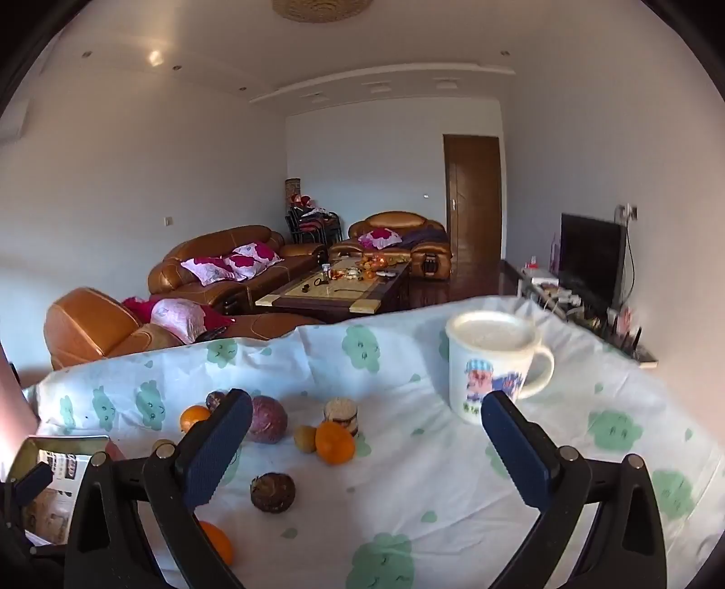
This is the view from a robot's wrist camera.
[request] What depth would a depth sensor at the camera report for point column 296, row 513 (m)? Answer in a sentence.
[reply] It's 0.16m away.
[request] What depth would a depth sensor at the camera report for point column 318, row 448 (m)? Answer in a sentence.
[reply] It's 0.21m away.
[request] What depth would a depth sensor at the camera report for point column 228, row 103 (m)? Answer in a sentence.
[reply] It's 2.67m away.
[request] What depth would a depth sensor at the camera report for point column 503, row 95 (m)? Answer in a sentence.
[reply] It's 2.83m away.
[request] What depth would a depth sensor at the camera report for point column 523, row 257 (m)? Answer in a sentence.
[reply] It's 3.17m away.
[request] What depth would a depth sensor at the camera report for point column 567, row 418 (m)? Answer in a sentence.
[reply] It's 0.21m away.
